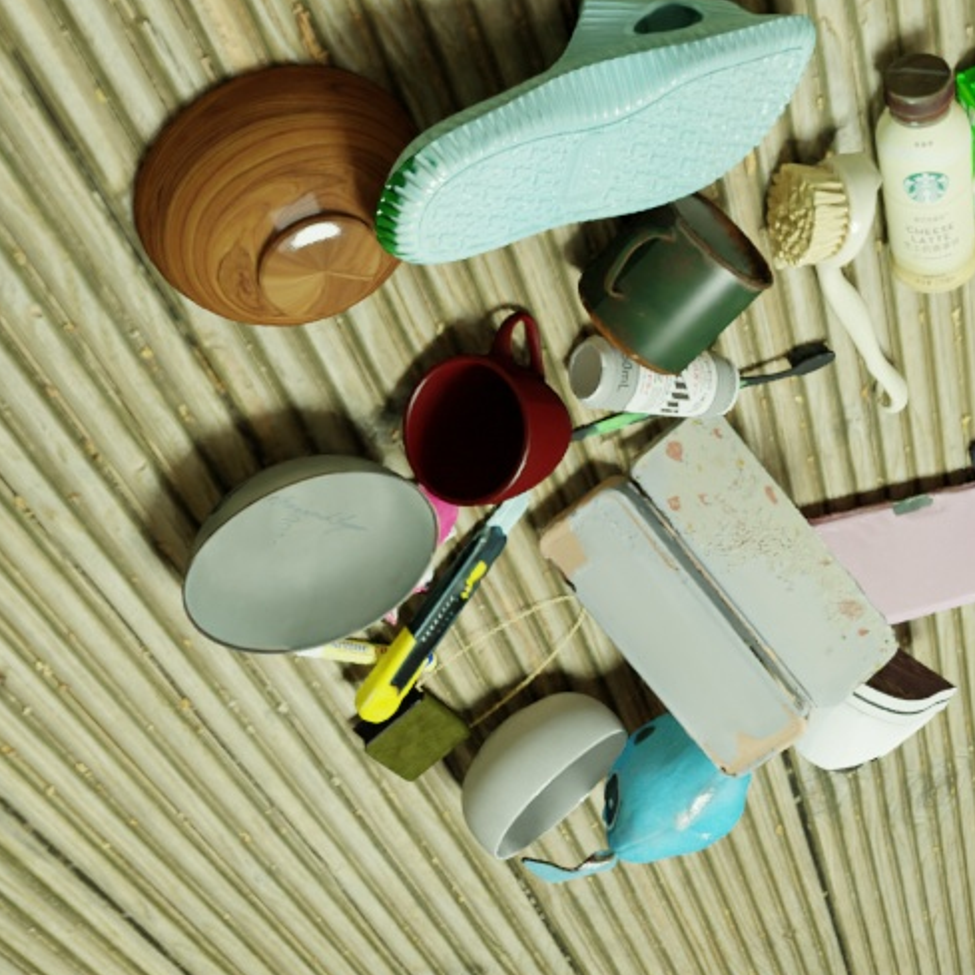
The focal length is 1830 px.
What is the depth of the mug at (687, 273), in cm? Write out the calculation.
Edges: (727, 213), (605, 338)
True size parallel to the image plane: about 9.8 cm
Size in the image = sqrt((727 - 605)^2 + (338 - 213)^2) = 175 px
Distance from the camera = focal length * true size / size in the image = 1830 * 9.8 / 175 = 102.5 cm
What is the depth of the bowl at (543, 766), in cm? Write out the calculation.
Edges: (470, 833), (606, 706)
True size parallel to the image plane: about 13.6 cm
Size in the image = sqrt((606 - 470)^2 + (833 - 706)^2) = 186 px
Distance from the camera = focal length * true size / size in the image = 1830 * 13.6 / 186 = 133.8 cm
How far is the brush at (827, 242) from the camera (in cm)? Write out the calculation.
Edges: (851, 152), (886, 412)
True size parallel to the image plane: about 16.6 cm
Size in the image = sqrt((886 - 851)^2 + (412 - 152)^2) = 262 px
Distance from the camera = focal length * true size / size in the image = 1830 * 16.6 / 262 = 115.9 cm
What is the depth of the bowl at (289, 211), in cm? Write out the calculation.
Edges: (133, 181), (386, 181)
True size parallel to the image plane: about 12.5 cm
Size in the image = 386 - 133 = 253 px
Distance from the camera = focal length * true size / size in the image = 1830 * 12.5 / 253 = 90.4 cm
